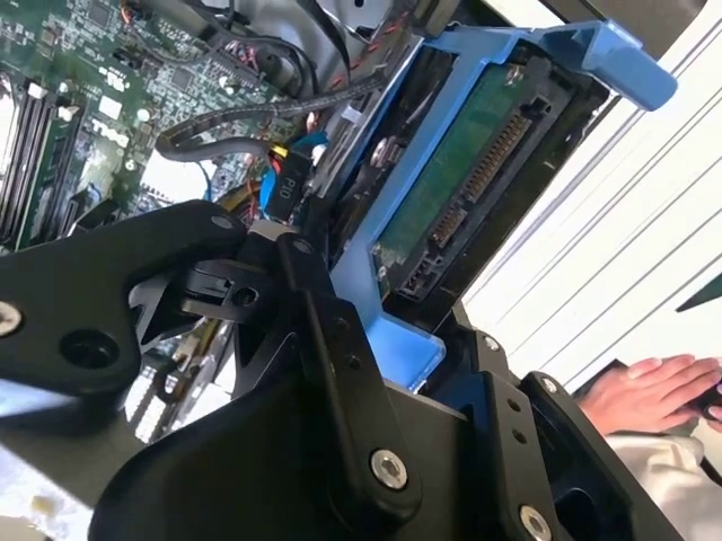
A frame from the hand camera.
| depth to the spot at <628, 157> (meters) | 0.346 |
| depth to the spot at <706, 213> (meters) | 0.367 |
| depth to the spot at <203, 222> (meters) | 0.105 |
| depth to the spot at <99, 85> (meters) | 0.306 |
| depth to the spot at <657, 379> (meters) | 0.604 |
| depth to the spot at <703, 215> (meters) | 0.369 |
